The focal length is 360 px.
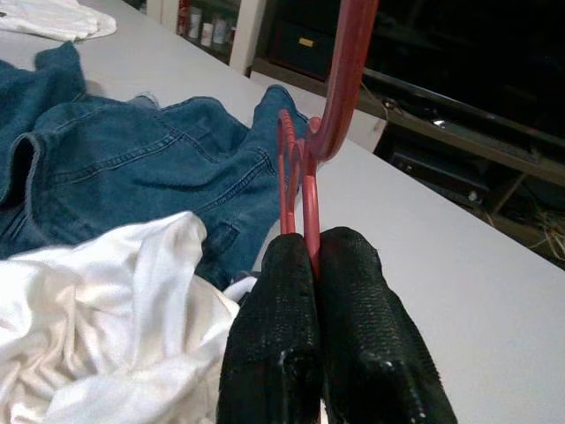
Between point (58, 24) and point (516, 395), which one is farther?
point (58, 24)

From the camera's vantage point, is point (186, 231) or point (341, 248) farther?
point (186, 231)

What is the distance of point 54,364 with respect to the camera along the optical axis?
0.152 meters

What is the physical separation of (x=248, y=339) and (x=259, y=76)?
1.341 metres

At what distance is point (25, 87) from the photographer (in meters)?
0.336

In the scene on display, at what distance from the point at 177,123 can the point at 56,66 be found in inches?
5.32

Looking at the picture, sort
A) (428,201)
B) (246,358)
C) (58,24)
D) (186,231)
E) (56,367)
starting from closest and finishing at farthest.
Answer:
(246,358) → (56,367) → (186,231) → (428,201) → (58,24)

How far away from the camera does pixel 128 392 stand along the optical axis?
142mm

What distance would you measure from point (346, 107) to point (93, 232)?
0.844 feet

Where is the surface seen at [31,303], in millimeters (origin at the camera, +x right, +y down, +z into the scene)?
(-117, 44, 165)

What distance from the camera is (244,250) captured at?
0.983 feet

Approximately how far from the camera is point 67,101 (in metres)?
0.383

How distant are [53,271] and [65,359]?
0.189 feet

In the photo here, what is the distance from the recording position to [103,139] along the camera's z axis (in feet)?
1.185

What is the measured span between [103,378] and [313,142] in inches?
5.22

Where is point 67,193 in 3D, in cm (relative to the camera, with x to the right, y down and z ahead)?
(-17.7, -1.3, 29.2)

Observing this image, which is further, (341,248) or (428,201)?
(428,201)

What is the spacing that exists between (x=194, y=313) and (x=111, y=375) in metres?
0.048

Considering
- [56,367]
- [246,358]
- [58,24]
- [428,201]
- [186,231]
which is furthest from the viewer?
[58,24]

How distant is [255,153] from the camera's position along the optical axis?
1.266ft

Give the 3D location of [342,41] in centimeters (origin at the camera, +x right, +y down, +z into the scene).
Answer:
(1.0, -2.9, 6.1)

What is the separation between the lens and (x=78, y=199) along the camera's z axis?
0.293 m

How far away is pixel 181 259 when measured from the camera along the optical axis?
21.1cm
